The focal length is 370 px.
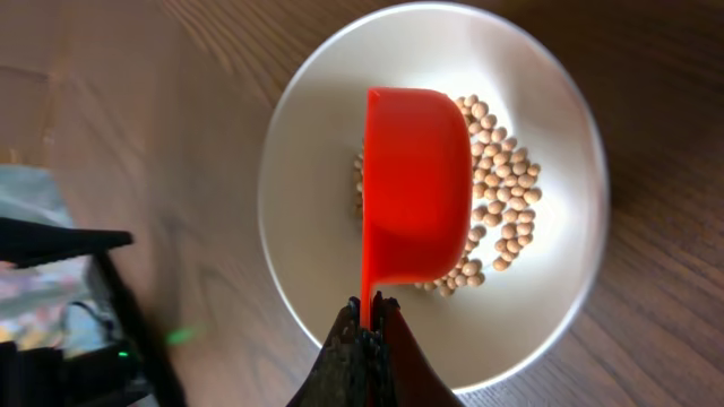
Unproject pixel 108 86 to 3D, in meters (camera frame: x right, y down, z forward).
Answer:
(-0.396, -0.182, 0.574)

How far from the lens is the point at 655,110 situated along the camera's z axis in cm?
18.6

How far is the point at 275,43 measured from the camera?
1.146 ft

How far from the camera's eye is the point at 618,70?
19.5 cm

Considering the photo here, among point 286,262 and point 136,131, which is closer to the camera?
point 286,262

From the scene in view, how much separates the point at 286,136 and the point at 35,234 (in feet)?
0.51

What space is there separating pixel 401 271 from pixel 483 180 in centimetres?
11.8

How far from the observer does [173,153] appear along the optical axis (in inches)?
18.21

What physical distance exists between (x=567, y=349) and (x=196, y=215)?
0.39m

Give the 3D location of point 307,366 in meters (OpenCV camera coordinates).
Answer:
(-0.047, 0.151, 0.336)

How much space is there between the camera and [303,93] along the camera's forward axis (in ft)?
0.64

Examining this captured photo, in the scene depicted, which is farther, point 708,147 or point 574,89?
point 708,147

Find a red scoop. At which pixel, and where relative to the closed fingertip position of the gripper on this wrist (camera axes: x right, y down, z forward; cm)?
[413,185], offset (1.4, -3.9, -0.3)

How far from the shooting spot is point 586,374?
20.7cm

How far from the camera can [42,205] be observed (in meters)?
0.85

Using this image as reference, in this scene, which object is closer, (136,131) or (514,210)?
(514,210)

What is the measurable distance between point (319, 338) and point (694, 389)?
188mm

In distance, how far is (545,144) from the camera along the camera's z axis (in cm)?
17.1
